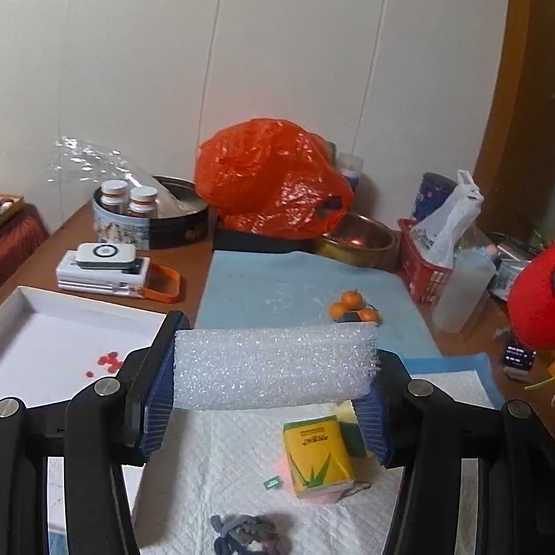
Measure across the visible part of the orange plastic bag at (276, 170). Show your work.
Actual size ≈ 22.4 cm
Edges: (266, 235), (284, 120)
Size in pixels = √((284 − 266)² + (235 − 120)²) = 116 px
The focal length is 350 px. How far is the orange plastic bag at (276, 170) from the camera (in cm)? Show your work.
Distance = focal length × actual size / size in pixels = 350 × 22.4 / 116 = 67.6 cm
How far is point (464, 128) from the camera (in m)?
0.833
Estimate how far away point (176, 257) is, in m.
0.649
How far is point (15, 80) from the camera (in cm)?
72.4
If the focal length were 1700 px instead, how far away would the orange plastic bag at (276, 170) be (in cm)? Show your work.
Distance = focal length × actual size / size in pixels = 1700 × 22.4 / 116 = 328.3 cm
